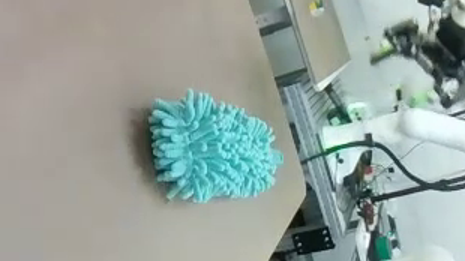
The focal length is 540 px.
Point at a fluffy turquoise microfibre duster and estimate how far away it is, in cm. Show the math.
Location: (212, 150)
Edges: (210, 96), (221, 195)
Size in pixels = sqrt((221 - 210)^2 + (195 - 96)^2) = 100 px
Physical size ≈ 11.4 cm
Depth = focal length * physical size / size in pixels = 540 * 11.4 / 100 = 61.6 cm
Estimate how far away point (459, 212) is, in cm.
228.2
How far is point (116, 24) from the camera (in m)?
0.528
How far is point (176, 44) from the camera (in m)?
0.639
